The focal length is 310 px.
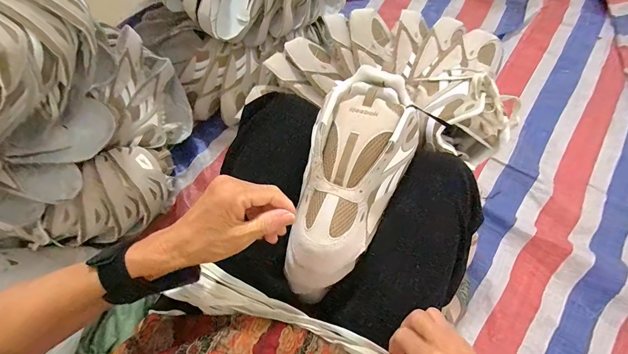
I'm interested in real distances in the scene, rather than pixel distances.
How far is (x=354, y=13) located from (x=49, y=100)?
0.494 metres

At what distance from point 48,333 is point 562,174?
3.319 feet

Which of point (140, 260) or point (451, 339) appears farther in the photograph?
point (451, 339)

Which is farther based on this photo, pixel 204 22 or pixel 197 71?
pixel 197 71

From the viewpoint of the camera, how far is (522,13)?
3.159 feet

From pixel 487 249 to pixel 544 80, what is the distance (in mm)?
534

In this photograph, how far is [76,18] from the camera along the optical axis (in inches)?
17.32

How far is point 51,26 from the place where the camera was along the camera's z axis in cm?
41.8

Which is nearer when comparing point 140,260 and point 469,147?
point 140,260

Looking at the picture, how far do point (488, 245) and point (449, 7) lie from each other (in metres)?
0.748

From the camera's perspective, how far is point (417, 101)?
48.3cm

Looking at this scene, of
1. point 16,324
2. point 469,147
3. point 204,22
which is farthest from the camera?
point 204,22

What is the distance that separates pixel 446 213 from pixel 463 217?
0.084 ft

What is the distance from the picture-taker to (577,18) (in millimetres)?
952

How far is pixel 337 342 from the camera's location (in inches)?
13.49

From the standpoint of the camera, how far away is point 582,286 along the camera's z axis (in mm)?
659

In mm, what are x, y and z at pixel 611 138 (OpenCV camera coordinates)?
(766, -98, 805)

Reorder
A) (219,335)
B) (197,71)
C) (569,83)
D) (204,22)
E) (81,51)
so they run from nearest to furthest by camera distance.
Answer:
(219,335) → (81,51) → (204,22) → (197,71) → (569,83)

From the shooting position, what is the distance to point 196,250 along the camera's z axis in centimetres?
25.9

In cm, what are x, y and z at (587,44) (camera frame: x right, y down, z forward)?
(80.0, -38.7, 91.5)

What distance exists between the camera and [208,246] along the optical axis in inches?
10.19

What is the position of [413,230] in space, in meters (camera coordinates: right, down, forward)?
(0.165, 0.088, 0.516)

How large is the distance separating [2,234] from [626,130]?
142.4 cm
